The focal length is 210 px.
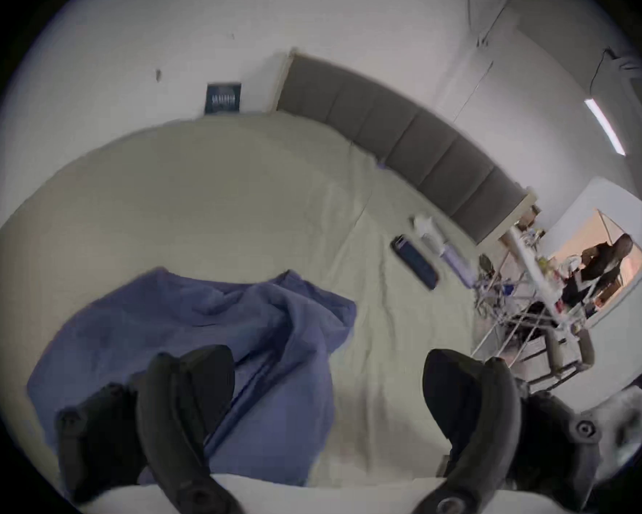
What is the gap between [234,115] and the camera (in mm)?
699

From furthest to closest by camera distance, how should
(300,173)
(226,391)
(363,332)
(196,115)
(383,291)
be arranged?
(196,115), (300,173), (383,291), (363,332), (226,391)

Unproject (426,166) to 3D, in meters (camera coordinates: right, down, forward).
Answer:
(0.366, -0.320, 0.618)

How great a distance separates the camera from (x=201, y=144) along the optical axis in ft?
1.528

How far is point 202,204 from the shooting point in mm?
339

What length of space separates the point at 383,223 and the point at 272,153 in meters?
0.372

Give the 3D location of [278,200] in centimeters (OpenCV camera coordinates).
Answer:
(-9.1, -12.0, 42.0)

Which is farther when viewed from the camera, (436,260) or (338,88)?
(338,88)

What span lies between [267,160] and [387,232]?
368 millimetres

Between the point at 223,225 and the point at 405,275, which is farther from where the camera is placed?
the point at 405,275

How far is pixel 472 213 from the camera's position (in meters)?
0.596

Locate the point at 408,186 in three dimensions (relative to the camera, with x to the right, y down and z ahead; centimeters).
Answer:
(32.3, -26.4, 69.1)

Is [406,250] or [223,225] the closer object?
[223,225]

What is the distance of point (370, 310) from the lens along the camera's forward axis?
1.117ft

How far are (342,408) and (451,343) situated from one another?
29.8 centimetres

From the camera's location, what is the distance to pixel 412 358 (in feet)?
1.011

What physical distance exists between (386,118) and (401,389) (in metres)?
0.798

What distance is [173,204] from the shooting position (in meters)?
0.315

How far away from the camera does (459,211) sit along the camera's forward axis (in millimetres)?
622

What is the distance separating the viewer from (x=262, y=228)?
1.176 ft

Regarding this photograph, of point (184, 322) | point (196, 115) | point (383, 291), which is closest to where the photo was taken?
point (184, 322)

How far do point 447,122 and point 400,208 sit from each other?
370 millimetres

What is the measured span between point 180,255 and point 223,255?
2.78 inches
